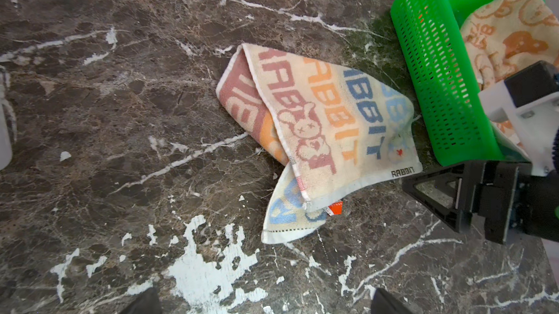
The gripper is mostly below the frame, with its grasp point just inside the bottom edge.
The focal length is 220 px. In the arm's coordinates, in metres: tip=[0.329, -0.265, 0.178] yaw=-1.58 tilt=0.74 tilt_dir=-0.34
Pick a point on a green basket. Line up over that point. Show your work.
Green basket: pixel (433, 5)
Spot straight below the gripper: (218, 257)
Error right in the image ≈ 0.281 m
Error up in the image ≈ 0.322 m
Image right, in the arm's axes = (cos(yaw), sin(yaw)) = (cos(-1.58), sin(-1.58)) = (-0.009, -1.000)
Image up, in the arm's axes = (-sin(yaw), cos(yaw)) = (1.000, -0.009)
Move = error right · image right + error up · image up = 0.281 · (-0.009, -1.000) + 0.322 · (1.000, -0.009) = (0.319, -0.284) m
New position = tip + move = (0.329, -0.265) + (0.319, -0.284) = (0.648, -0.549) m
Distance to move = √(0.319² + (-0.284)²) = 0.427 m
Lined up already (within 0.02 m)? 0.427 ≥ 0.02, so no
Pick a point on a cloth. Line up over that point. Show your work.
Cloth: pixel (327, 118)
Spot straight below the gripper: (218, 257)
Error right in the image ≈ 0.133 m
Error up in the image ≈ 0.165 m
Image right, in the arm's axes = (cos(yaw), sin(yaw)) = (cos(-1.58), sin(-1.58)) = (-0.009, -1.000)
Image up, in the arm's axes = (-sin(yaw), cos(yaw)) = (1.000, -0.009)
Move = error right · image right + error up · image up = 0.133 · (-0.009, -1.000) + 0.165 · (1.000, -0.009) = (0.164, -0.134) m
New position = tip + move = (0.329, -0.265) + (0.164, -0.134) = (0.493, -0.399) m
Distance to move = √(0.164² + (-0.134)²) = 0.212 m
Lined up already (within 0.02 m)? 0.212 ≥ 0.02, so no
